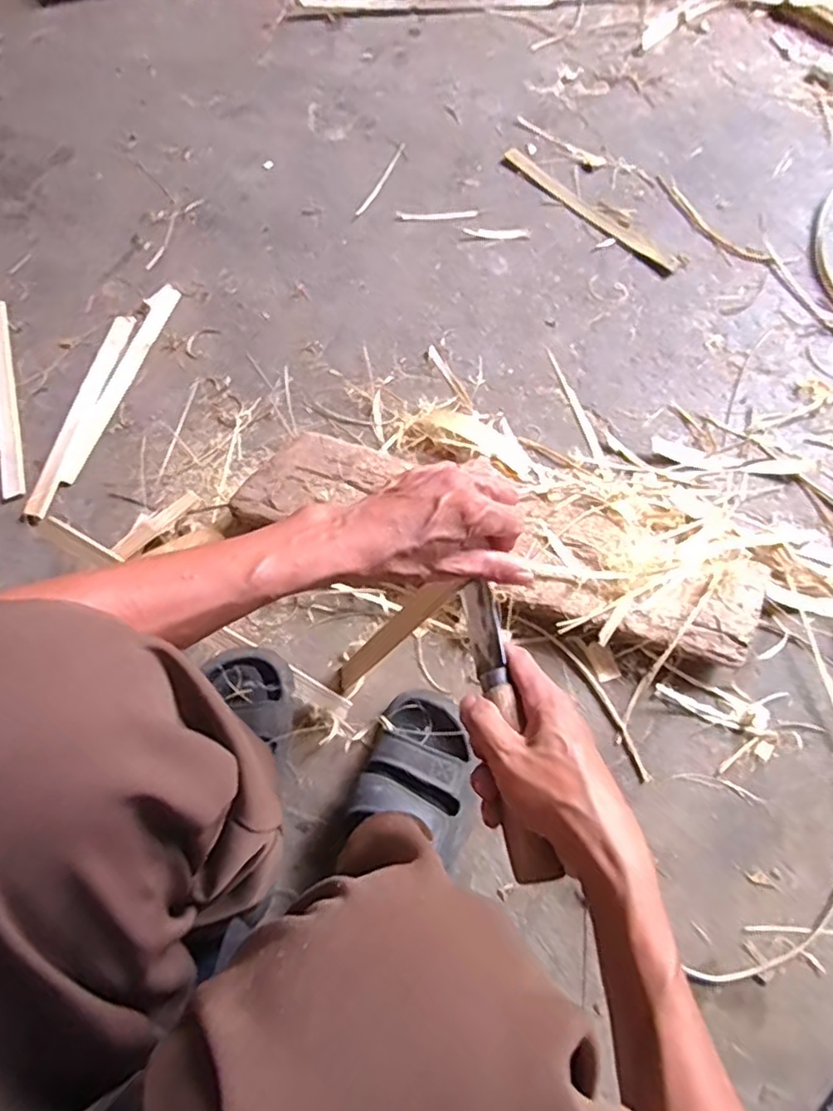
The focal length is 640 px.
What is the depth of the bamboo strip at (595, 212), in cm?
89.3
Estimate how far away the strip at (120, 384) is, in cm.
82.2
